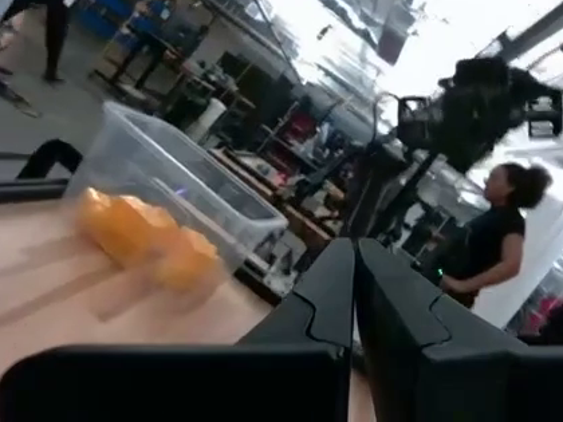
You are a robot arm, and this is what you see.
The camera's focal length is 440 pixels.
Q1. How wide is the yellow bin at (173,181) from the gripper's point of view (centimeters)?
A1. approx. 23.3 cm

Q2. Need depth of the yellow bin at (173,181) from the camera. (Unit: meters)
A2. approx. 0.505 m

